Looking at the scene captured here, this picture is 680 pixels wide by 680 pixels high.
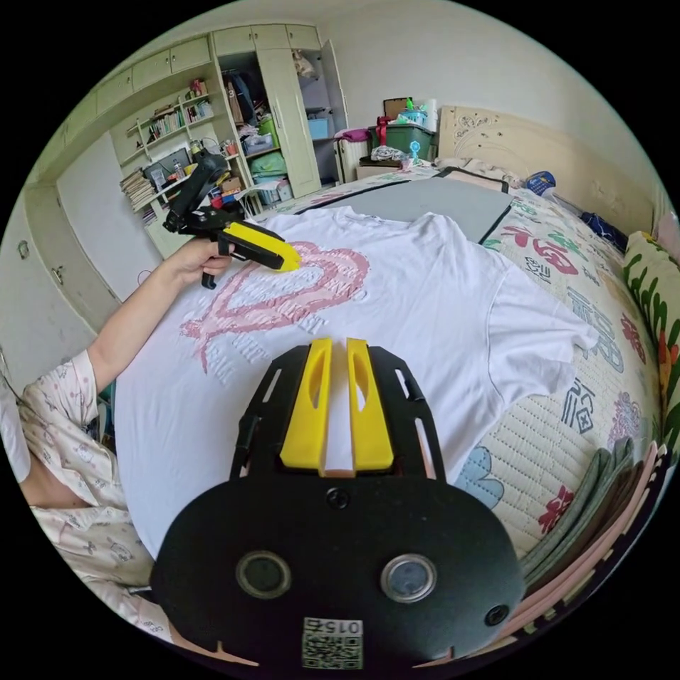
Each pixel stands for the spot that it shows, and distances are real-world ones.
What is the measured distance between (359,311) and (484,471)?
0.994 feet

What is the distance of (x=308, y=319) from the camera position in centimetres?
34.6

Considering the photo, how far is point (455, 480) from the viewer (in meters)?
0.18

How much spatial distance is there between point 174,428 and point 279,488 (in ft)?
1.20

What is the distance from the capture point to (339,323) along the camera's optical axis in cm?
32.9

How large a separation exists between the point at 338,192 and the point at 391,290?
115.2 centimetres

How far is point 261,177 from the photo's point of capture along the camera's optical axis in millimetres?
2648

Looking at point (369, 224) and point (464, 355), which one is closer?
point (464, 355)

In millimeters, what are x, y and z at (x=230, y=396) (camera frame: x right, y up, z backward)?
(-174, -88, -285)

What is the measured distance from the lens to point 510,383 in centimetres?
23.3

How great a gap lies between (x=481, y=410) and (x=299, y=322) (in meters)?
0.32

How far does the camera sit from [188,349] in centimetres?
36.9

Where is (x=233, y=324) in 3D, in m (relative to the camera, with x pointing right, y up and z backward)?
(-0.221, 0.033, -0.385)

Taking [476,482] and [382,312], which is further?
[382,312]

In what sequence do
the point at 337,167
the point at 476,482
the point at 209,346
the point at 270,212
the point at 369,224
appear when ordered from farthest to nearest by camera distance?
the point at 337,167, the point at 270,212, the point at 369,224, the point at 209,346, the point at 476,482

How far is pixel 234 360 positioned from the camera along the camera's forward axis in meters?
0.33

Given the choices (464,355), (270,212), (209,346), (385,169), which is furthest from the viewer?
(385,169)

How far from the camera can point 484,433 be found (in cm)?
20.3

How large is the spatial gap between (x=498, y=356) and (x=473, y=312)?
94 millimetres

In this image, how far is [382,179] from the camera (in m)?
1.29

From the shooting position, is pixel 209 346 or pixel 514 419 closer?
pixel 514 419

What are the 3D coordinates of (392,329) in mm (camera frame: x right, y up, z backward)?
(81, 17, -306)

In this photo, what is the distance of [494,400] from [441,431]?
0.318 feet
